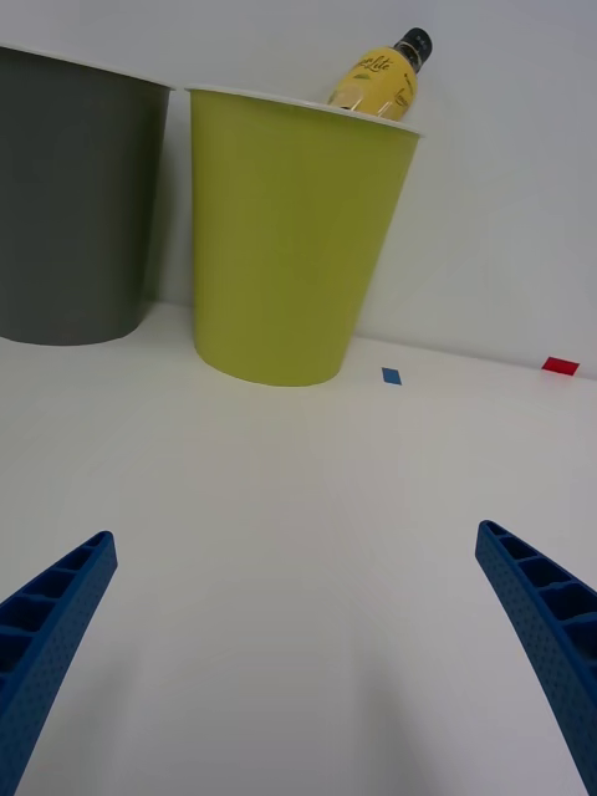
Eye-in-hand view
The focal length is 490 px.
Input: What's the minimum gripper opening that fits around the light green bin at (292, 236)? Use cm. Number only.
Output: 16.7
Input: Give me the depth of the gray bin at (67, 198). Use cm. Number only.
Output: 38.8
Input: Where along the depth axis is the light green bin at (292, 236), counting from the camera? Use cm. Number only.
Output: 38.5
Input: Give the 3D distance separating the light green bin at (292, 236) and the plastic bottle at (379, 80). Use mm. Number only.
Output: 173
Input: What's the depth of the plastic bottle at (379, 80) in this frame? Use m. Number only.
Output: 0.423
